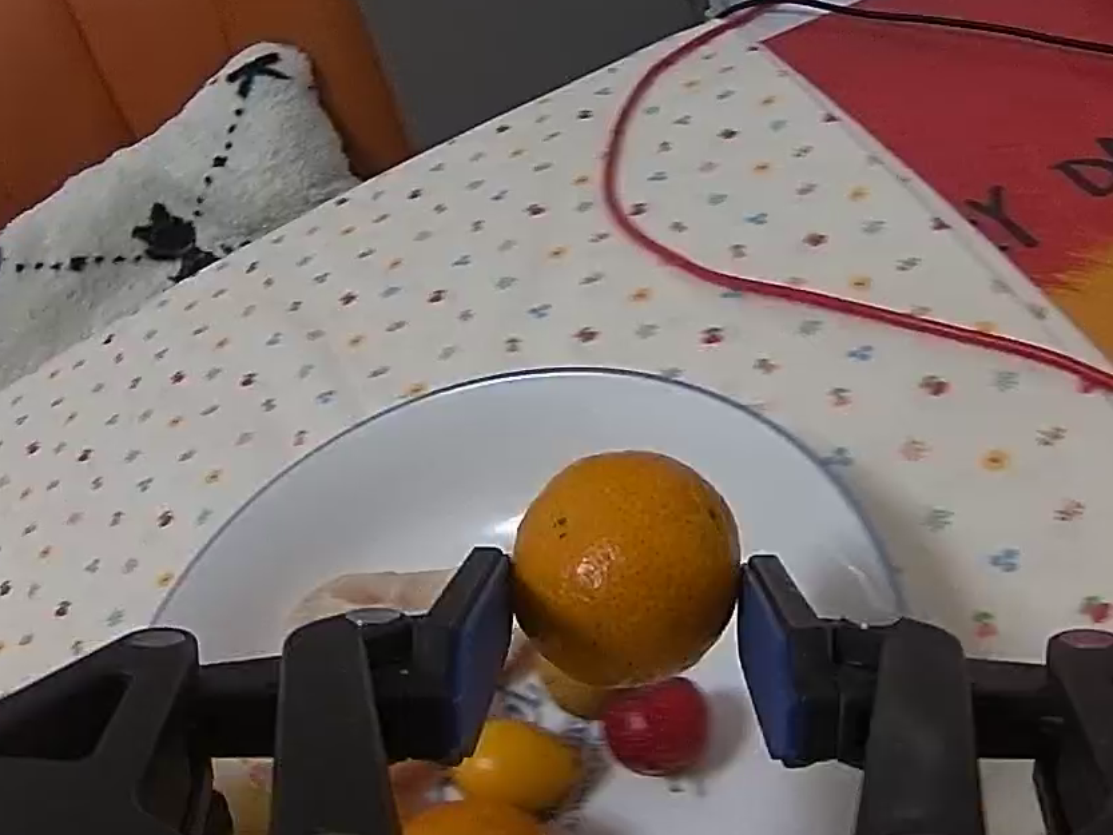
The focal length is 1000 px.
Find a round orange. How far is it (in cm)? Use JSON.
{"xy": [628, 541], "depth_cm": 12.9}
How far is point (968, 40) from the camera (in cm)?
43.1
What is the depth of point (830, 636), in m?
0.103
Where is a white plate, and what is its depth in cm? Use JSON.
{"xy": [436, 476], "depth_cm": 28.9}
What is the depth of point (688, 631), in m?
0.129
